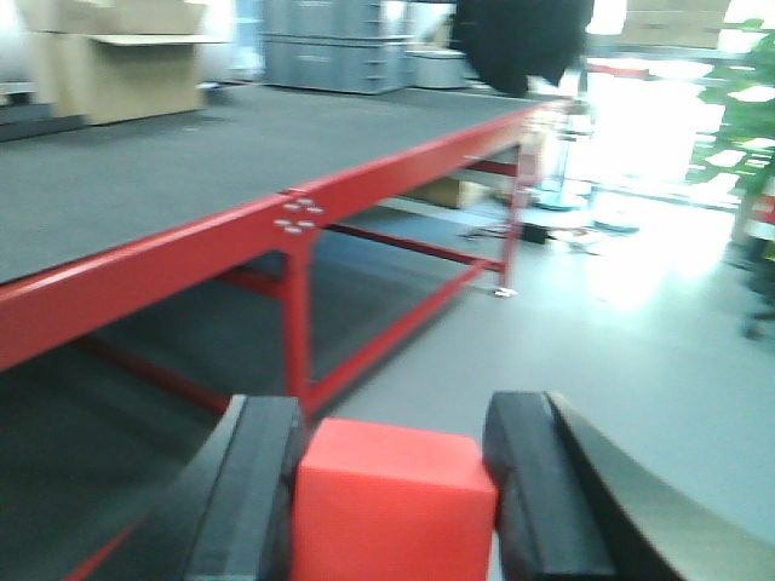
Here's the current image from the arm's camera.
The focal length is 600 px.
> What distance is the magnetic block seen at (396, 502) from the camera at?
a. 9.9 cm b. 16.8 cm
a
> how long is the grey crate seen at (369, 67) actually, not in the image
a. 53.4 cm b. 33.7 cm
a
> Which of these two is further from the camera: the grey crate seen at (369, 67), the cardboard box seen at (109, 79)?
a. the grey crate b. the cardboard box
a
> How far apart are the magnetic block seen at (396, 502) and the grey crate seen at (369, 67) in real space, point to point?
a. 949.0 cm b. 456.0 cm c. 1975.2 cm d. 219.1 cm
d
